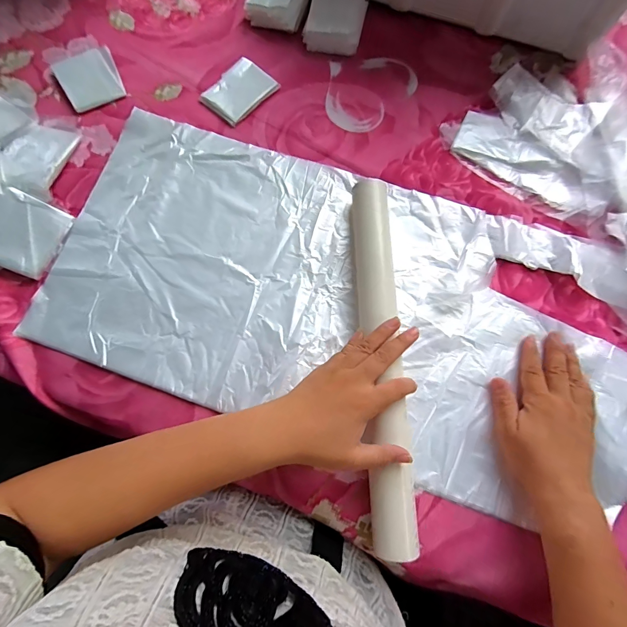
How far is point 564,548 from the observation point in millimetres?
271

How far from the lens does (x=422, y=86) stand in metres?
0.448

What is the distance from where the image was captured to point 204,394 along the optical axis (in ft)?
1.171

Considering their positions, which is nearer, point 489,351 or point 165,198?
point 489,351

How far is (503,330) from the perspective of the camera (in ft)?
1.208

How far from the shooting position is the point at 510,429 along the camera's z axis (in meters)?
0.321

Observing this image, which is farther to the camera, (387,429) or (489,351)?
(489,351)

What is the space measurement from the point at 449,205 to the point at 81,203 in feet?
1.419

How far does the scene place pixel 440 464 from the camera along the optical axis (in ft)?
1.107

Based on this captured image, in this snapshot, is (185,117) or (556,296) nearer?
(556,296)

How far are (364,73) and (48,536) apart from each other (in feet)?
1.865

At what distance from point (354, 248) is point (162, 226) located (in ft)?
0.731

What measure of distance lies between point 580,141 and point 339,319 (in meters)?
0.354

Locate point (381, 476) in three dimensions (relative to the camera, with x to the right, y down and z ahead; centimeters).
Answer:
(6.1, 14.6, 31.0)

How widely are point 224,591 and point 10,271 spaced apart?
1.305ft

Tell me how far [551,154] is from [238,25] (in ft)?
1.435

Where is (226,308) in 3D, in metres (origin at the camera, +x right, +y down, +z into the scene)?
(-0.096, -0.006, 0.379)

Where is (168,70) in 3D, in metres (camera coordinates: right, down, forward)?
(-0.191, -0.321, 0.454)

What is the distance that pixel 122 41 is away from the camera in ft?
1.508

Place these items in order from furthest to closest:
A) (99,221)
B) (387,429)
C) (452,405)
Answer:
(99,221), (452,405), (387,429)

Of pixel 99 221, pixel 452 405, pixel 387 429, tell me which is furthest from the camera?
pixel 99 221

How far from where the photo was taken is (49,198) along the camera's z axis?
398 millimetres

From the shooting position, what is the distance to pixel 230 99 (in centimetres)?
43.7
